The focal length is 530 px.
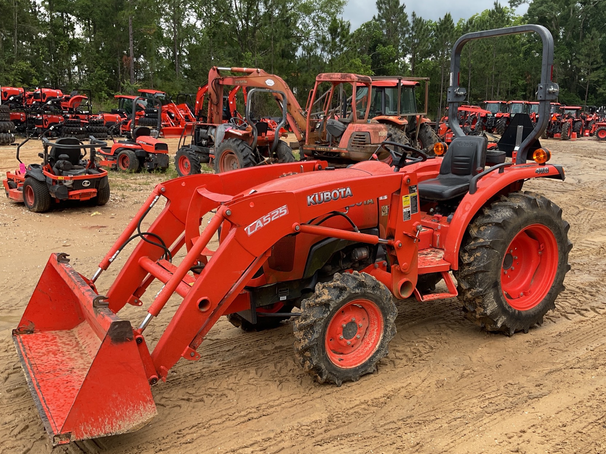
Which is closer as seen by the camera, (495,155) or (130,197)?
(495,155)

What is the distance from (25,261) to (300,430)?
4.46m

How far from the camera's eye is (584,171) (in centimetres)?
1382

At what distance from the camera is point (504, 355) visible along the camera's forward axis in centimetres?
392

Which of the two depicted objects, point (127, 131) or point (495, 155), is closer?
point (495, 155)

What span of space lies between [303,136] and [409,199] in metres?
8.46

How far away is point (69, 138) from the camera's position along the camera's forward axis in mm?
8824

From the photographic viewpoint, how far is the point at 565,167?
1428 centimetres

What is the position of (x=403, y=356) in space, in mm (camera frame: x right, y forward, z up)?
(739, 3906, -955)

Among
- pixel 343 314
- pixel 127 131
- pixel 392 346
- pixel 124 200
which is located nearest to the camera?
pixel 343 314

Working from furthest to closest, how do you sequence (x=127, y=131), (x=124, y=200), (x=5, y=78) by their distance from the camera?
(x=5, y=78), (x=127, y=131), (x=124, y=200)

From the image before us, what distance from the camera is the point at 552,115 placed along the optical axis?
81.1ft

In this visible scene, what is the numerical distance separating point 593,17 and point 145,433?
52587mm

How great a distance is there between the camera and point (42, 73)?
32.8 metres

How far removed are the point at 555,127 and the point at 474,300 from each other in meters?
24.2

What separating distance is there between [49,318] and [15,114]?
19756mm

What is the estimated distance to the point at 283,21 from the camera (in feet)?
106

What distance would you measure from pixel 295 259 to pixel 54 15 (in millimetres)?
37232

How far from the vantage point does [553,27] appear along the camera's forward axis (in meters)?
45.5

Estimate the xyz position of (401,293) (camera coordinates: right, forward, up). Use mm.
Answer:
(710, 3827, -482)

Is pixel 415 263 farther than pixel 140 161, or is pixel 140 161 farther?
pixel 140 161

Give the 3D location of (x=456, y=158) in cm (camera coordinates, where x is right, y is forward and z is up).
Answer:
(130, 447, 58)

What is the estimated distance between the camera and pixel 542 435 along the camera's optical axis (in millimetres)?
2970
